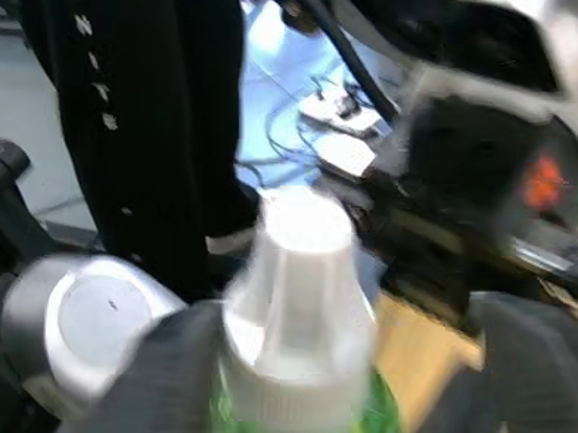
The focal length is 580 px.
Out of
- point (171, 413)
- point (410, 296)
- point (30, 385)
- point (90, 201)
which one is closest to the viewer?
point (171, 413)

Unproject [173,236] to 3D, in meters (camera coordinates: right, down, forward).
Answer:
(-0.181, 0.034, 0.912)

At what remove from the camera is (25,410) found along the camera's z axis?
31.9 cm

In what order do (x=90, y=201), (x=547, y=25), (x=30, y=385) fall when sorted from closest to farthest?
1. (x=547, y=25)
2. (x=30, y=385)
3. (x=90, y=201)

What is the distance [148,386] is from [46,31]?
703 mm

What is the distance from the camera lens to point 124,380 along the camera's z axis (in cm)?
7.1

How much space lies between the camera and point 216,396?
0.09 m

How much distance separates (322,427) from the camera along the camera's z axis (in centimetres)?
9.1

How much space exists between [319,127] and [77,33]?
0.85 metres

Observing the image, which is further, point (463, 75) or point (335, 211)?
point (463, 75)

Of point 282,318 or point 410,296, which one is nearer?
point 282,318

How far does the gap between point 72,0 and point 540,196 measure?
0.64 m

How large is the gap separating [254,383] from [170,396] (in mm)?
22

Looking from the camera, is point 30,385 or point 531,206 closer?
point 531,206

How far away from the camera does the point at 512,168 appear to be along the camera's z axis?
12.4 cm

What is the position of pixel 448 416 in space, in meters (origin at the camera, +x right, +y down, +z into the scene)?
(0.032, 0.040, 0.111)

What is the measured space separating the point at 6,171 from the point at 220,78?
13.75 inches

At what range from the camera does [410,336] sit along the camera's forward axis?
0.28 m

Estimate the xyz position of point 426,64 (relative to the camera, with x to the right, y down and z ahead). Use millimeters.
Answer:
(30, -33, 126)

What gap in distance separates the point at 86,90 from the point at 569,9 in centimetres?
71.3

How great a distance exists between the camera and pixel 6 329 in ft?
1.04

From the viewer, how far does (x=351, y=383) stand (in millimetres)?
88

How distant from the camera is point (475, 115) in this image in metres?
0.13
